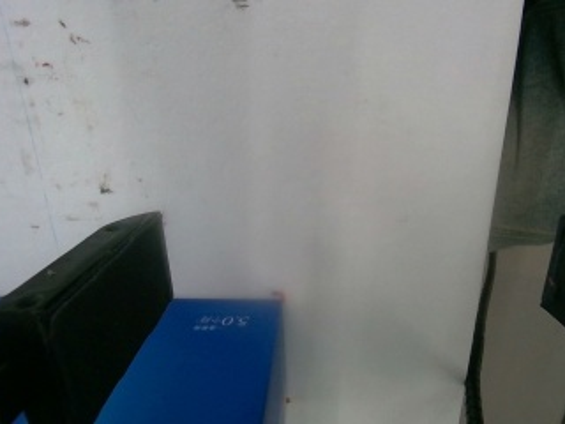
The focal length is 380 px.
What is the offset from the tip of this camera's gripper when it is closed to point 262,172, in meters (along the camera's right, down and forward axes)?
(-0.033, -0.033, 0.138)

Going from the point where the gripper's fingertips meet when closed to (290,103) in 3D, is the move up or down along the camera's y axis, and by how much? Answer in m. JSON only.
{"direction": "up", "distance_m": 0.074}

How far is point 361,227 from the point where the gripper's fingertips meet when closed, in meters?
0.147

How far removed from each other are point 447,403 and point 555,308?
25.9cm

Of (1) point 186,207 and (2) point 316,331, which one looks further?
(2) point 316,331

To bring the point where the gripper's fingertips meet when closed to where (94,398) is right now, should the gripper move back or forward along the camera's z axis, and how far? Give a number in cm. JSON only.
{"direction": "back", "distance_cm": 4.1}

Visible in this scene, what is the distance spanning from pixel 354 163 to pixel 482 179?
0.086m

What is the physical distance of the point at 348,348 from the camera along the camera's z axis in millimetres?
286

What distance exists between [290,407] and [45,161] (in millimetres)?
250

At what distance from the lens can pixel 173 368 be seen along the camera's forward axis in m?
0.217

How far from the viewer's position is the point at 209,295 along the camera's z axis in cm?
28.0

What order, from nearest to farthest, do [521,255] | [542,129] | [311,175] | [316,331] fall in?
[311,175]
[316,331]
[542,129]
[521,255]

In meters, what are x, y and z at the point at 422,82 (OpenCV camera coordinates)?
(0.085, -0.079, 0.225)

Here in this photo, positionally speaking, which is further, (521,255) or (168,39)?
(521,255)

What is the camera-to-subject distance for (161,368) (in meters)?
0.217

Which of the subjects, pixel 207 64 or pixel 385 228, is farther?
pixel 385 228

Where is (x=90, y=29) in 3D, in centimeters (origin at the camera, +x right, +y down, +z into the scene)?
(-11.0, -10.6, 23.2)

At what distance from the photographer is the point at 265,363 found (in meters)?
0.216

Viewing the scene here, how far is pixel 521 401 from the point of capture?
1.056m

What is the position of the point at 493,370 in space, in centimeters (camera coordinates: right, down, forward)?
(59.7, 44.9, 102.9)

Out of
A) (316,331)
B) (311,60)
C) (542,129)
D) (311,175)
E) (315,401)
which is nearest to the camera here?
(311,60)

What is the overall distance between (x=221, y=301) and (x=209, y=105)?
0.134 meters

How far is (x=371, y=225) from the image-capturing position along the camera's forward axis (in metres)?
0.255

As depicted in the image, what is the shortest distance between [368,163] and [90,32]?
0.595ft

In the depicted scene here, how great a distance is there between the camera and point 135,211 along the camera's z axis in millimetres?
265

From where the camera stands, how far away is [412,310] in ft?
0.892

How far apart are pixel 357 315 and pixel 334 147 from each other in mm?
123
